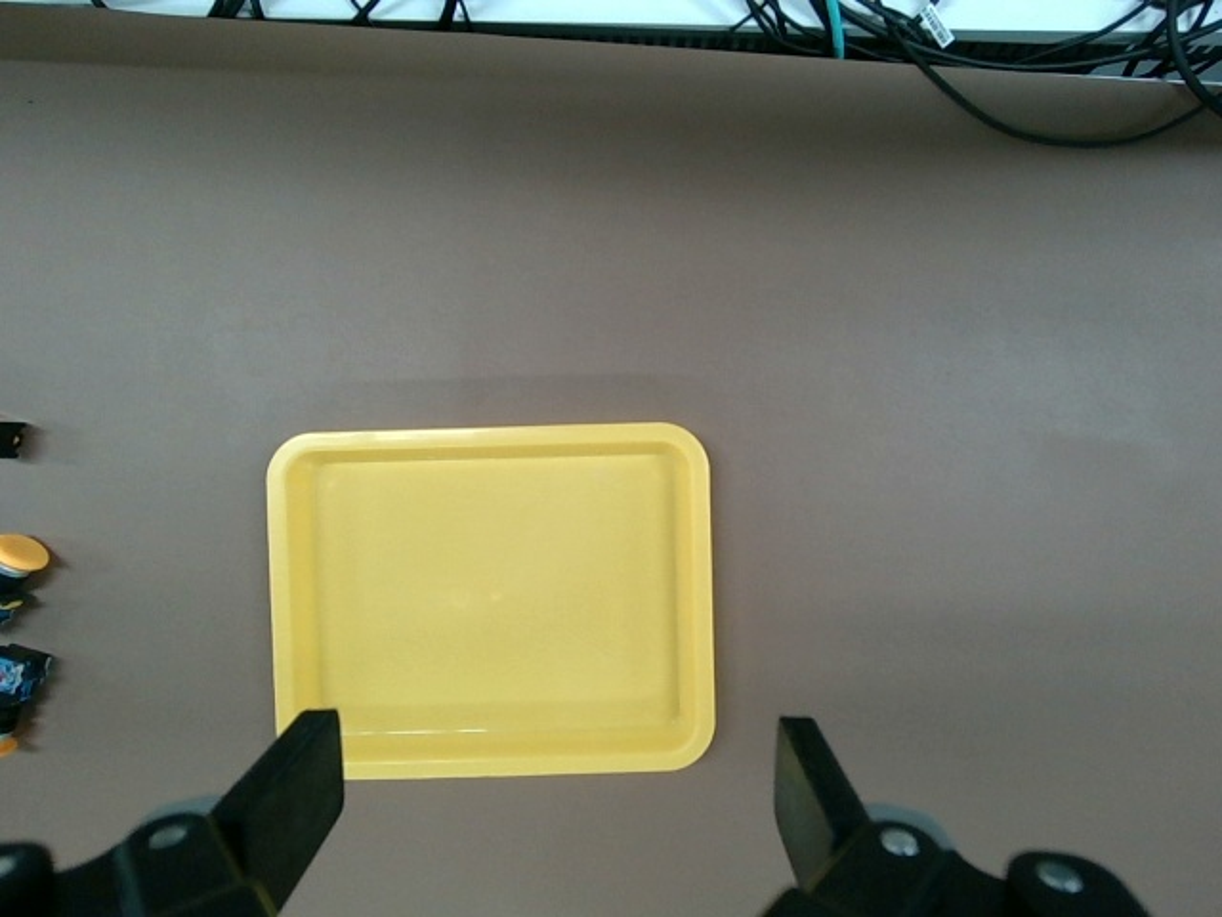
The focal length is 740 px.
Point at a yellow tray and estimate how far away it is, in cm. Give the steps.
Position in the image: (493, 593)
Edge pixels: (272, 607), (711, 595)
Size in the image = √((711 − 272)² + (607 − 595)²) = 439 px
Real size ≈ 33.1 cm
Depth = focal length × real size / size in the image = 740 × 33.1 / 439 = 55.8 cm
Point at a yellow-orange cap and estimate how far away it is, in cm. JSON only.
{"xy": [23, 554], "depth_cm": 56.3}
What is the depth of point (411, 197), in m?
0.581
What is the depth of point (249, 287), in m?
0.582
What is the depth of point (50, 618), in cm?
58.3
